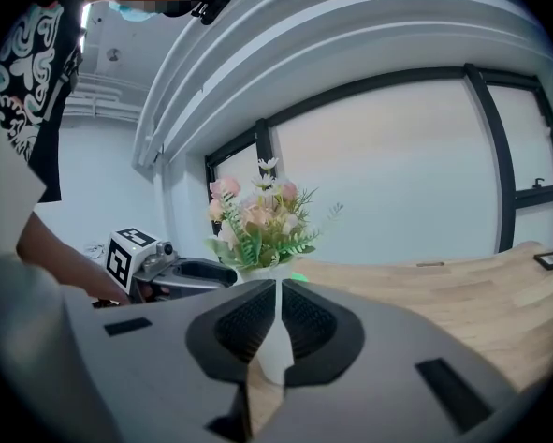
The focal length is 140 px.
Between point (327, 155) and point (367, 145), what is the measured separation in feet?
0.906

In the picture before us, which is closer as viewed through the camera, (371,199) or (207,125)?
(371,199)

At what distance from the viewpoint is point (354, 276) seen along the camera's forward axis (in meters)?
0.487

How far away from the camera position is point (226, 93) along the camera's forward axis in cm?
86.8

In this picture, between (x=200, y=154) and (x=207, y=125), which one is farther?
(x=200, y=154)

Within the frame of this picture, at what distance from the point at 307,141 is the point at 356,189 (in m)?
0.514

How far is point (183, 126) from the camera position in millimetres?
1170

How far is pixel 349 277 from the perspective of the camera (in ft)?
1.610

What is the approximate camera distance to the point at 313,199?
102.5 cm

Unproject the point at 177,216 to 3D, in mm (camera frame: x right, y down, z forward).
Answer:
(-1382, -48, 1745)

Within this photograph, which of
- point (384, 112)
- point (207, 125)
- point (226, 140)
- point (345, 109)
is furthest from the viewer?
point (226, 140)

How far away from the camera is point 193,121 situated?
1127mm

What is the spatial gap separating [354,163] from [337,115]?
378 millimetres

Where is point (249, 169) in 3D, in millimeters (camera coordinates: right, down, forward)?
(-259, -495, 1272)

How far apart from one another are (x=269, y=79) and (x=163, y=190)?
1.947m

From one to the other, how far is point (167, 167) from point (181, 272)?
94.17 inches

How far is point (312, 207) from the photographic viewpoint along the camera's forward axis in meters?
1.044

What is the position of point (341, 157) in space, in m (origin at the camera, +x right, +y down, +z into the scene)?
(0.449, -0.431, 0.858)

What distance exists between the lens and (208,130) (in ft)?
3.577

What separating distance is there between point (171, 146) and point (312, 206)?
1.921m

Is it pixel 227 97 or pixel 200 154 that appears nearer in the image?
pixel 227 97

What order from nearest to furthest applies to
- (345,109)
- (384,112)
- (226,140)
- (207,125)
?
1. (384,112)
2. (345,109)
3. (207,125)
4. (226,140)

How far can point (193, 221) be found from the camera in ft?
4.910
